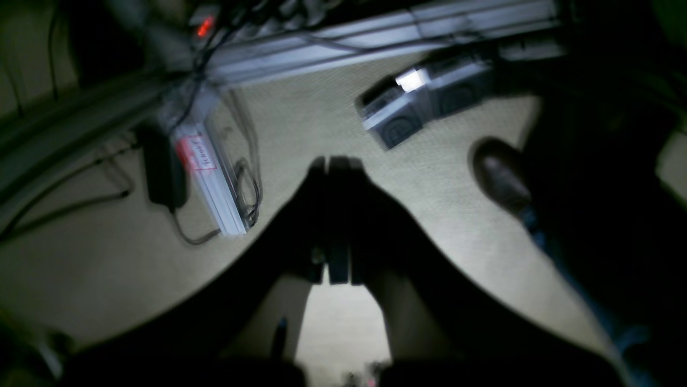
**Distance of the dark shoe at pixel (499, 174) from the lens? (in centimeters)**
58.0

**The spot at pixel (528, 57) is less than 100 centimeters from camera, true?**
Yes.

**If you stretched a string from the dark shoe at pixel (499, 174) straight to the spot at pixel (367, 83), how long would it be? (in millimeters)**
314

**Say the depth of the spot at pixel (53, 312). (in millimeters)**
892

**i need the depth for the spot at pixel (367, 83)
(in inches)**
20.6

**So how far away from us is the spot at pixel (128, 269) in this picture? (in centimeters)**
79.2

